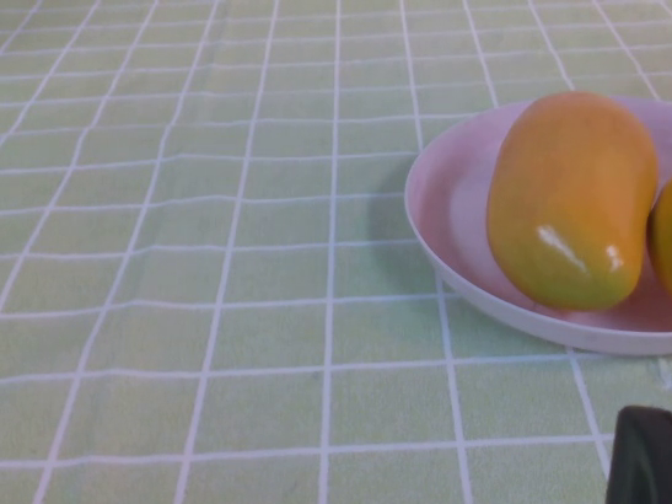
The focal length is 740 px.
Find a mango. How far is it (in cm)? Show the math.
Location: (574, 178)
Endpoints: (490, 186), (648, 214)
Size in pixels = sqrt((648 - 490)^2 + (214 - 186)^2) = 160 px
True size: about 6.2 cm
Depth = focal length * true size / size in pixels = 740 * 6.2 / 160 = 28.7 cm
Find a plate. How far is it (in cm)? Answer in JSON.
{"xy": [449, 178], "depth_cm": 37.6}
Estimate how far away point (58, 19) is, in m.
0.580
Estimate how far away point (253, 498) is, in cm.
24.8
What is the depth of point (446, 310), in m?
0.312
